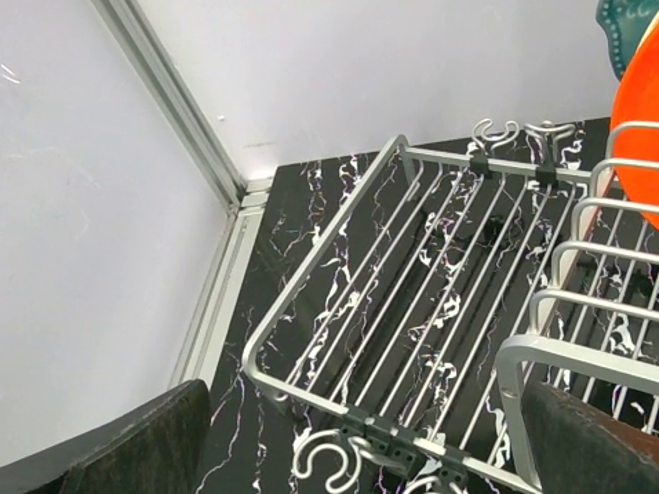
To avoid a collision with the teal plate near (x=629, y=15), should the gripper sidestep left or right? left
Can you tell me whether moving the gripper 50 cm forward would bring its fingertips beyond the teal plate near (x=629, y=15)? (Y/N) Y.
